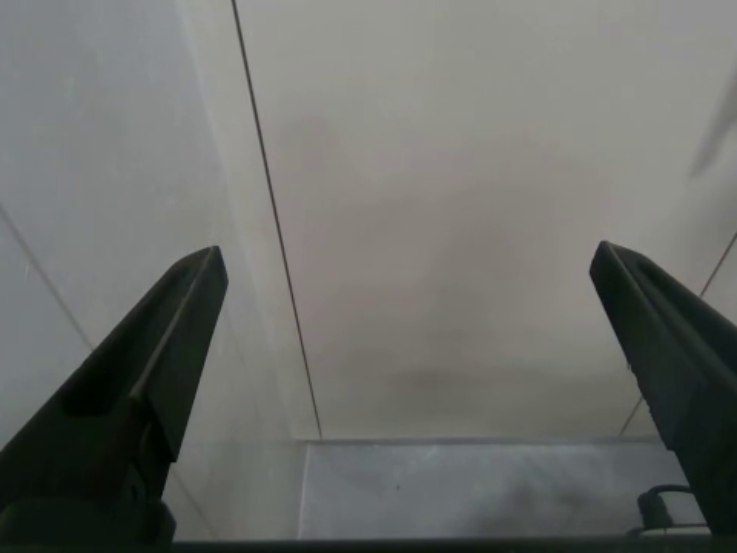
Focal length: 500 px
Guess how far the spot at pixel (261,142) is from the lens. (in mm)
About 349 millimetres.

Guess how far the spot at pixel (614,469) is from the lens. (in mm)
About 715 millimetres.

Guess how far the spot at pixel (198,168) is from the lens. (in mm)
About 320 millimetres.

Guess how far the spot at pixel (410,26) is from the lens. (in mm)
About 297 millimetres.

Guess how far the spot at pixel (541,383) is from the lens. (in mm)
About 579 millimetres.

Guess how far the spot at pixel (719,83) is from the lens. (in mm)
About 326 millimetres.

